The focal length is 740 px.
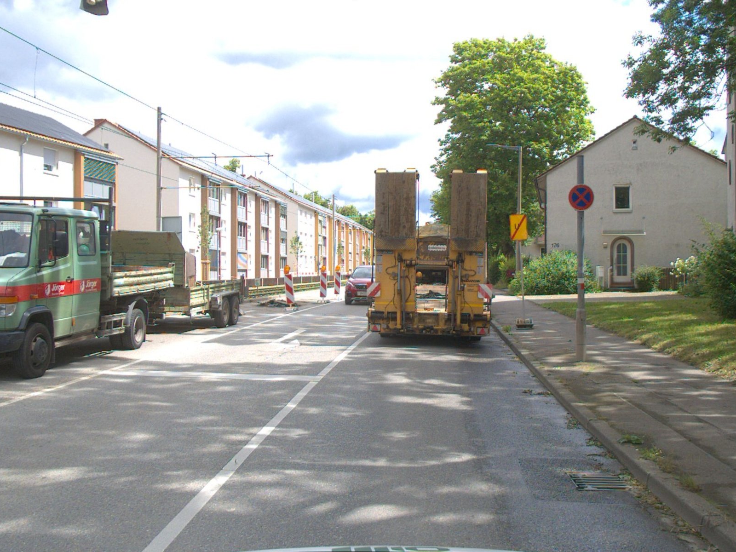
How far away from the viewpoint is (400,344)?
50.9 feet

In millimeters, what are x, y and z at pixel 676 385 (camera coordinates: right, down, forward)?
(3836, 1302, 9332)

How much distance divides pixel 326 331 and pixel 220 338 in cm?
313

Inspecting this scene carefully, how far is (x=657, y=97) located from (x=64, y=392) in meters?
19.8

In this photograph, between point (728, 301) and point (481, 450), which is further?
point (728, 301)

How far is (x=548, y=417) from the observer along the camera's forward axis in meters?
8.12

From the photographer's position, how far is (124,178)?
54.7 meters

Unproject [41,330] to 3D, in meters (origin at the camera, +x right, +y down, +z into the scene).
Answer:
(-4.50, 0.72, 10.14)

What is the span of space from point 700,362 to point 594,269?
29498 millimetres

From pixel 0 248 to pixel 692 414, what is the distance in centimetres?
991

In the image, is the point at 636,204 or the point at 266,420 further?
the point at 636,204

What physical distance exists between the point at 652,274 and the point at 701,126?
15921mm

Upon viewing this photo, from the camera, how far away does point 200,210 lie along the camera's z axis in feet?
191

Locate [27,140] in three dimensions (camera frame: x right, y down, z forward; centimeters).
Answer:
(-1812, -684, 3910)

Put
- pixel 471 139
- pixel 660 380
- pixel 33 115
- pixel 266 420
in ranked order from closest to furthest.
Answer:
pixel 266 420 → pixel 660 380 → pixel 33 115 → pixel 471 139

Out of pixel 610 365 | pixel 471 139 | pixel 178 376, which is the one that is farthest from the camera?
pixel 471 139

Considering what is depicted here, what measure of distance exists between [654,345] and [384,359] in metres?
5.01

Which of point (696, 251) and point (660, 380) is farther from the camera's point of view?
point (696, 251)

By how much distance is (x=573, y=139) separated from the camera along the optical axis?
5472 centimetres

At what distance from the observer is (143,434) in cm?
696

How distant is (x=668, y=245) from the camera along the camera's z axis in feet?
128

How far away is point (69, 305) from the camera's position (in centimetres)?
1109

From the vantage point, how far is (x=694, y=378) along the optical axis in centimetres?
990
